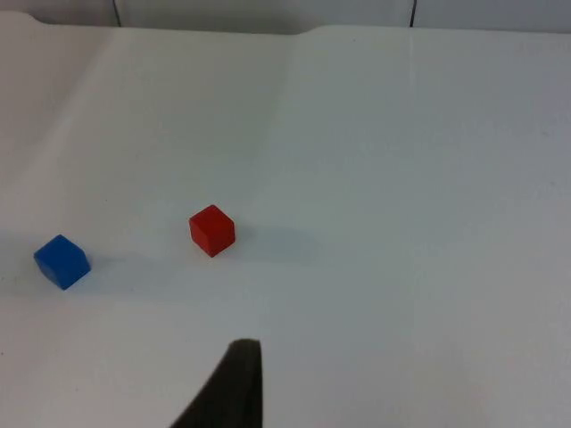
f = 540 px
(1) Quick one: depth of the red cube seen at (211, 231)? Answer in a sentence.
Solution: Seen from the camera, the red cube seen at (211, 231) lies at a depth of 47.4 cm.
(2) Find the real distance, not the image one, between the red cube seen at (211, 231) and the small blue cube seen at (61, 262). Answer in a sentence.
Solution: The real-world distance between the red cube seen at (211, 231) and the small blue cube seen at (61, 262) is approximately 12.6 cm.
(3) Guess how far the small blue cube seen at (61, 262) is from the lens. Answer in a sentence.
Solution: From where the picture was taken, the small blue cube seen at (61, 262) is about 45.7 cm away.
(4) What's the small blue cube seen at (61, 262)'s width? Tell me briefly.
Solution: The small blue cube seen at (61, 262) measures 3.8 cm across.
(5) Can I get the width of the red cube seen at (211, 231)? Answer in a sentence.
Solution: Side to side, the width of the red cube seen at (211, 231) is about 4.2 cm.
